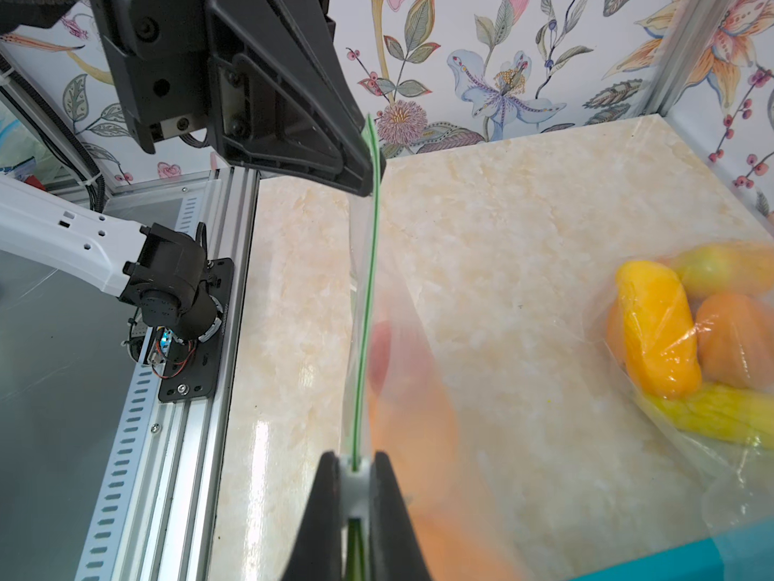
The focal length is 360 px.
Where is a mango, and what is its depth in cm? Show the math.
Position in the image: (660, 345)
Edges: (647, 261), (667, 397)
Size in pixels = √((667 - 647)² + (397 - 261)²) = 137 px
Physical size ≈ 11.3 cm
Depth = focal length × physical size / size in pixels = 360 × 11.3 / 137 = 29.7 cm
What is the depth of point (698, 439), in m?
0.316
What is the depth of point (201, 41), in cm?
12.9
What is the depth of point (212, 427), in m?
0.421
